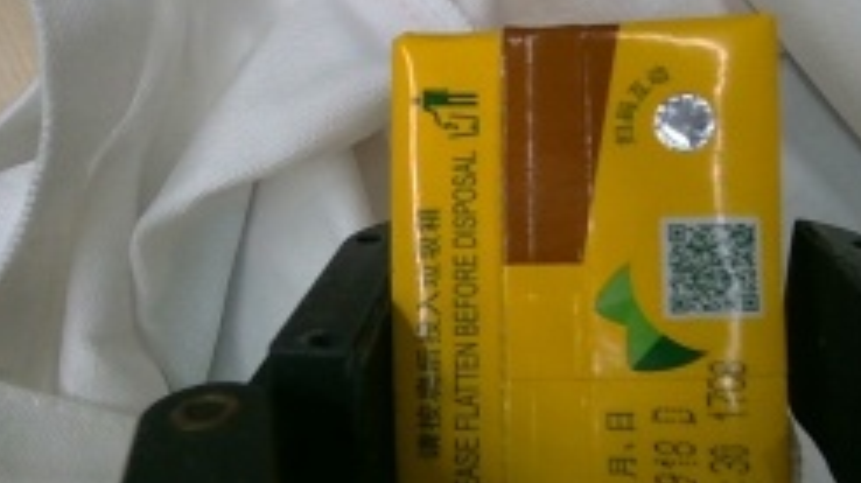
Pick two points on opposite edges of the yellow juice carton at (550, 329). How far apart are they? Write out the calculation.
True size ~ 3.5 cm
Endpoints: (394, 333), (783, 325)
Size in pixels = sqrt((783 - 394)**2 + (333 - 325)**2) = 389 px
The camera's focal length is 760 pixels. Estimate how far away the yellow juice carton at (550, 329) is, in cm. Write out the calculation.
Distance = focal length * true size / size in pixels = 760 * 3.5 / 389 = 6.8 cm
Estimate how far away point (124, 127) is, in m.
0.14
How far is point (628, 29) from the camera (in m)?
0.08
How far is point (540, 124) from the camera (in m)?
0.08
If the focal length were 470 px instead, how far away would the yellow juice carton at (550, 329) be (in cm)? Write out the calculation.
Distance = focal length * true size / size in pixels = 470 * 3.5 / 389 = 4.2 cm
